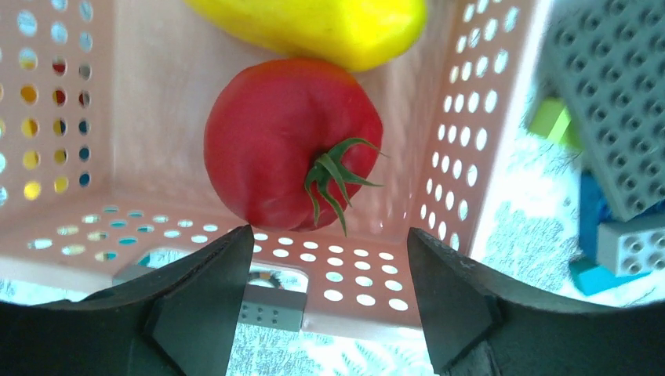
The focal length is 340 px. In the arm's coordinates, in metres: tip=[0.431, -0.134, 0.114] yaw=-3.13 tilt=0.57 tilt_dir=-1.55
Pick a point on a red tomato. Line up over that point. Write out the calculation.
Red tomato: at (294, 127)
Going straight down, the gripper lands at: (330, 212)
Gap right in the picture ~ -0.015 m
Gap up in the picture ~ 0.044 m
Picture right, in the arm's axes = (cos(yaw), sin(yaw)) = (cos(-3.13), sin(-3.13)) = (-1.000, -0.012)
Picture up, in the arm's axes = (-sin(yaw), cos(yaw)) = (0.012, -1.000)
Move = gap right * picture right + gap up * picture up = -0.015 * (-1.000, -0.012) + 0.044 * (0.012, -1.000) = (0.016, -0.044) m
New position = tip + move = (0.431, -0.134) + (0.016, -0.044) = (0.447, -0.178) m
Length of the move = sqrt(0.016**2 + (-0.044)**2) = 0.047 m
Lined up to begin with (within 0.02 m)? 0.047 >= 0.02, so no
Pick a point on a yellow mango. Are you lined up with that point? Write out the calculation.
Yellow mango: at (354, 33)
Going straight down, the gripper lands at: (330, 212)
Gap right in the picture ~ 0.012 m
Gap up in the picture ~ 0.088 m
Picture right, in the arm's axes = (cos(yaw), sin(yaw)) = (cos(-3.13), sin(-3.13)) = (-1.000, -0.012)
Picture up, in the arm's axes = (-sin(yaw), cos(yaw)) = (0.012, -1.000)
Move = gap right * picture right + gap up * picture up = 0.012 * (-1.000, -0.012) + 0.088 * (0.012, -1.000) = (-0.011, -0.088) m
New position = tip + move = (0.431, -0.134) + (-0.011, -0.088) = (0.420, -0.222) m
Length of the move = sqrt((-0.011)**2 + (-0.088)**2) = 0.089 m
Lined up (within 0.02 m)? 0.089 >= 0.02, so no
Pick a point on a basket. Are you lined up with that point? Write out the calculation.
Basket: at (118, 66)
Going straight down, the gripper lands at: (330, 212)
Gap right in the picture ~ -0.143 m
Gap up in the picture ~ 0.075 m
Picture right, in the arm's axes = (cos(yaw), sin(yaw)) = (cos(-3.13), sin(-3.13)) = (-1.000, -0.012)
Picture up, in the arm's axes = (-sin(yaw), cos(yaw)) = (0.012, -1.000)
Move = gap right * picture right + gap up * picture up = -0.143 * (-1.000, -0.012) + 0.075 * (0.012, -1.000) = (0.144, -0.073) m
New position = tip + move = (0.431, -0.134) + (0.144, -0.073) = (0.575, -0.207) m
Length of the move = sqrt(0.144**2 + (-0.073)**2) = 0.161 m
Lined up (within 0.02 m)? 0.161 >= 0.02, so no
